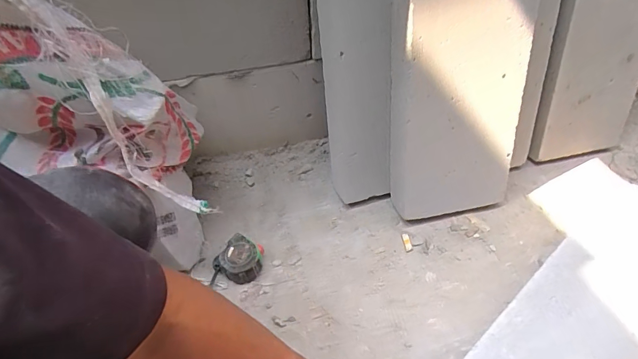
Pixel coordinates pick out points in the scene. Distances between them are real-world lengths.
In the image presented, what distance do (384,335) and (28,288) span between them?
19.83 inches

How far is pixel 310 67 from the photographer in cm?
80.7

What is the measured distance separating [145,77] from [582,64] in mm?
779

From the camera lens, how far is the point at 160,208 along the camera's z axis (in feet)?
1.970

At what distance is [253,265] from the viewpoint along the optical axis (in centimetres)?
66.6

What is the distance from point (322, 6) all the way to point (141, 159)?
0.411 meters

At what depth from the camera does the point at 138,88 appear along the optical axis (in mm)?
546

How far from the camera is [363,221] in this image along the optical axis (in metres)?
0.770

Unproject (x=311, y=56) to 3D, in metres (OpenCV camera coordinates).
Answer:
(-0.014, -0.245, 0.786)

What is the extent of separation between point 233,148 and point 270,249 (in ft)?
0.915

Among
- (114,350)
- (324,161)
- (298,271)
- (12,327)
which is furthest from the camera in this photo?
(324,161)

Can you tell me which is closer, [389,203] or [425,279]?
[425,279]

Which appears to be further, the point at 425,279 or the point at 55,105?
the point at 425,279

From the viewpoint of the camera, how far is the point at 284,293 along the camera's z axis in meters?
0.665

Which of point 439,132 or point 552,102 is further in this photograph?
point 552,102

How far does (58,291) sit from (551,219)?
804 millimetres

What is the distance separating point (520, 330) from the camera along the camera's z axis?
514 mm

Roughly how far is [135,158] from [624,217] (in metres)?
0.817

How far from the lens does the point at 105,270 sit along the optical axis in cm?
24.3

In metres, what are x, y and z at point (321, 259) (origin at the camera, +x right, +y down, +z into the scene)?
(0.004, 0.145, 0.715)

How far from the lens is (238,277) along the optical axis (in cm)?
65.7

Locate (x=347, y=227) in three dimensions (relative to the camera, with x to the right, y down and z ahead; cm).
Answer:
(5.5, 9.3, 76.5)

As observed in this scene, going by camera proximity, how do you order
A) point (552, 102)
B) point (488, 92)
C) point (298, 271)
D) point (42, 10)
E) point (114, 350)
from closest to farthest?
point (114, 350) → point (42, 10) → point (488, 92) → point (298, 271) → point (552, 102)
